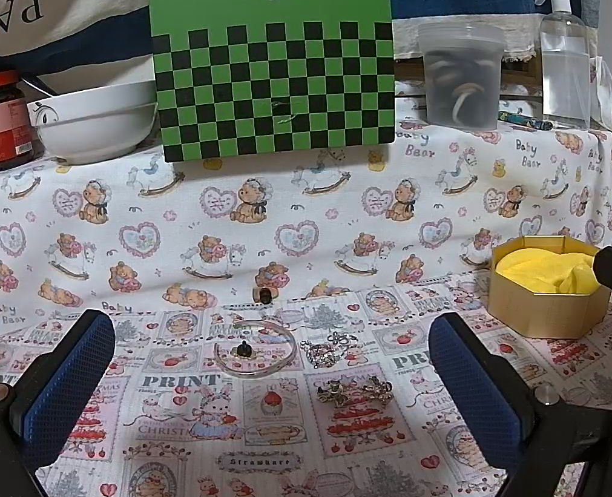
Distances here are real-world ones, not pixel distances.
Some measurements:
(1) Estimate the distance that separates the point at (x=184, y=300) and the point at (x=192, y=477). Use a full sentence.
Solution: As the crow flies, the point at (x=184, y=300) to the point at (x=192, y=477) is 0.182 metres.
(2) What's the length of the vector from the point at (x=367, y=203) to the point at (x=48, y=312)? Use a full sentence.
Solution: Going straight from the point at (x=367, y=203) to the point at (x=48, y=312) covers 0.321 metres.
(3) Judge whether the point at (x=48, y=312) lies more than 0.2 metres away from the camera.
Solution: yes
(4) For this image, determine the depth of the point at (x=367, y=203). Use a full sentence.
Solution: The point at (x=367, y=203) appears at a camera distance of 0.309 metres.
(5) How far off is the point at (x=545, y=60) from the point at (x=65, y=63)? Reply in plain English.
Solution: Straight-line distance, the point at (x=65, y=63) to the point at (x=545, y=60): 0.560 metres.
